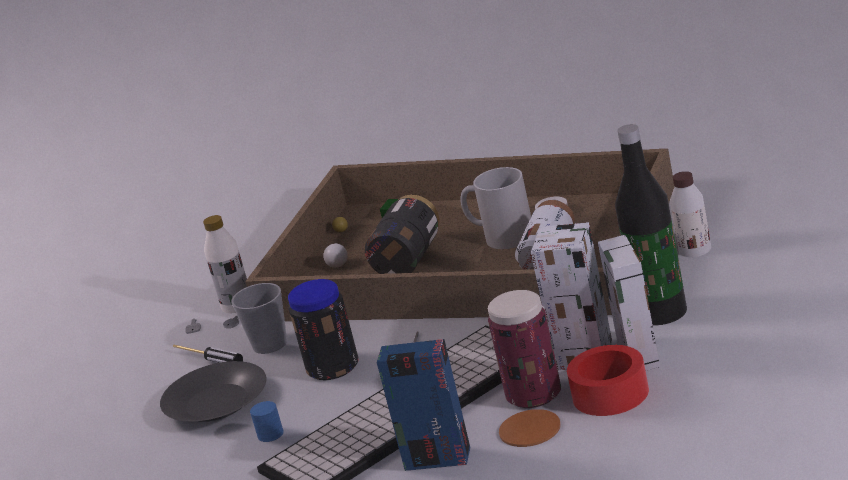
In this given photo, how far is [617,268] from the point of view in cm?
272.5

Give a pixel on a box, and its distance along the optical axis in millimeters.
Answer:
(424, 404), 2649 millimeters

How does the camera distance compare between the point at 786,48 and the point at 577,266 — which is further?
the point at 786,48

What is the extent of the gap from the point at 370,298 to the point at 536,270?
39.2 centimetres

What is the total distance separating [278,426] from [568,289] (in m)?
0.459

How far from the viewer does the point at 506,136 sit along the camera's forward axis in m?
3.610

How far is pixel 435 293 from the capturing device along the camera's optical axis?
9.978 feet

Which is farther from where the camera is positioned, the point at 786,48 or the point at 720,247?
the point at 786,48

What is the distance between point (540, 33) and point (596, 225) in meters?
0.895

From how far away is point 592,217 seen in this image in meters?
3.247

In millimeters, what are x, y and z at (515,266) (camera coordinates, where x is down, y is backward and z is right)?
(42, -3153, 145)

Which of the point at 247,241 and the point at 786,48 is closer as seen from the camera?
the point at 247,241

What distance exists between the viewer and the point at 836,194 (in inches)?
123.80

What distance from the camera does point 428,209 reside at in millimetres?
3241

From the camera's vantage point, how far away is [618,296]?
2.743 m

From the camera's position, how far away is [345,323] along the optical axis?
294.6cm

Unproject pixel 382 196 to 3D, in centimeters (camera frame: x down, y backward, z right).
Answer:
(-7.6, -345.8, -7.2)

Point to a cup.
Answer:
(262, 316)

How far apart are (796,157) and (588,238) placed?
0.639m
